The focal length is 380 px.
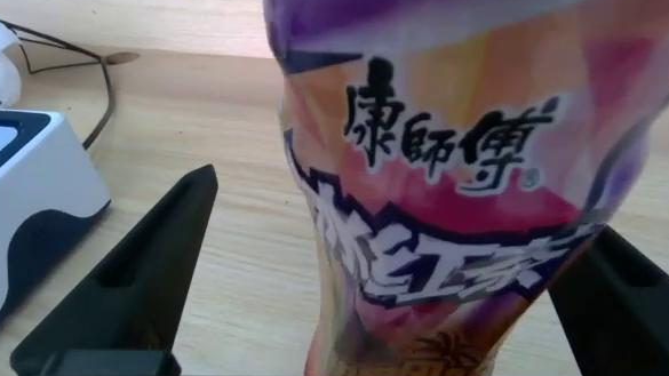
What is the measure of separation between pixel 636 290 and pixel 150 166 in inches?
12.32

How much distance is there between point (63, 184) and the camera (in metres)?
0.21

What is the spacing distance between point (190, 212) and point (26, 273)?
153 mm

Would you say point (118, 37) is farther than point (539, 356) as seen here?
Yes

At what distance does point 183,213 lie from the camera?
9.9cm

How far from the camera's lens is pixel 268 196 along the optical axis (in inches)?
11.11

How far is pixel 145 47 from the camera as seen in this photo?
0.53 meters

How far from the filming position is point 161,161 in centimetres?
31.2

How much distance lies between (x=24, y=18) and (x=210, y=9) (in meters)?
0.31

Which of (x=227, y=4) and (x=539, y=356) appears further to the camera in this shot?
(x=227, y=4)

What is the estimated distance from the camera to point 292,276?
22.1 centimetres

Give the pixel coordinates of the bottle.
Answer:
(441, 214)

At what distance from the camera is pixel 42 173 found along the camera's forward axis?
19.9cm

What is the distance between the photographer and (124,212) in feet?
0.85

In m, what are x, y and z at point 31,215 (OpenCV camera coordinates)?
(-0.154, 0.014, 0.193)

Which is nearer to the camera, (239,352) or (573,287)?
(573,287)

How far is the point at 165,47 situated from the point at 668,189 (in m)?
0.58

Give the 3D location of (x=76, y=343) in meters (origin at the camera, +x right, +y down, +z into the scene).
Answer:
(-0.045, 0.027, 0.065)
